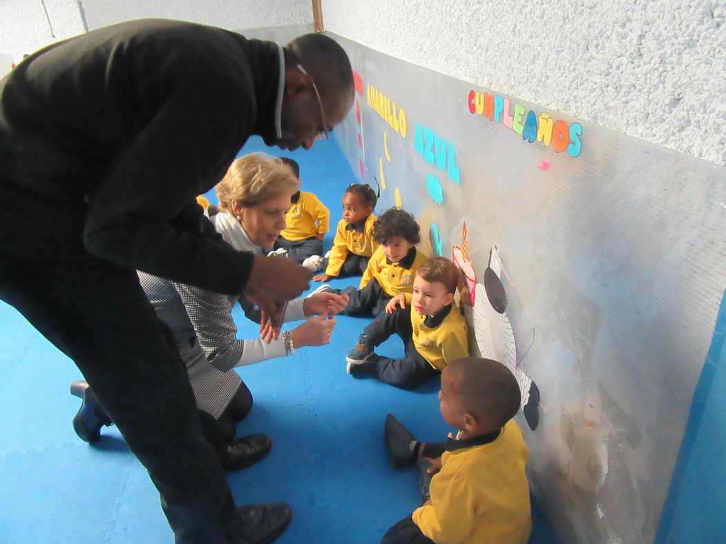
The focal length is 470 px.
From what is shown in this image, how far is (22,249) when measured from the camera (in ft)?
2.38

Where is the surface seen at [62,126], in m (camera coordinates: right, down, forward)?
(-0.41, -0.20, 0.65)

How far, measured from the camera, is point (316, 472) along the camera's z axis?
1.40 meters

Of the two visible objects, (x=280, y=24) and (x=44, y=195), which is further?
(x=280, y=24)

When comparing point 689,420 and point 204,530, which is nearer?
point 689,420

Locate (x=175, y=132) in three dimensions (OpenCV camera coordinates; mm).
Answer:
(-230, -171, 578)

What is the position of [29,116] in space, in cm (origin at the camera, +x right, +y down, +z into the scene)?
(-46, -21, 65)

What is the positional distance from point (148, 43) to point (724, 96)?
707mm

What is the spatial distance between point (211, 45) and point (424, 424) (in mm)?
1278

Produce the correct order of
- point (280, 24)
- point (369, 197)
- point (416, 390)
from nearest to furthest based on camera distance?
point (416, 390) < point (369, 197) < point (280, 24)

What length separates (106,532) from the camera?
1264 mm

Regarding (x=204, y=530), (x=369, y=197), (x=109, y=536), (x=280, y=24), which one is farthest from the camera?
(x=280, y=24)

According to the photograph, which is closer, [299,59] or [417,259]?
[299,59]

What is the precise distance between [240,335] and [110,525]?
90cm

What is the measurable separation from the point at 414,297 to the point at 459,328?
19cm

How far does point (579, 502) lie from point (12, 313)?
2.59 meters

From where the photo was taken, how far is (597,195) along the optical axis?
807 millimetres

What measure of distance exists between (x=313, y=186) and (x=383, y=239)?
2.04 metres

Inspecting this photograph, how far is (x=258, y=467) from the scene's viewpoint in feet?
4.68

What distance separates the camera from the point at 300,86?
0.71 metres

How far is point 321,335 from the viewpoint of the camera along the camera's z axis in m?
1.41

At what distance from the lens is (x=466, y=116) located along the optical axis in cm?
135

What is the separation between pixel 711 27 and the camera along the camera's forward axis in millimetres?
553
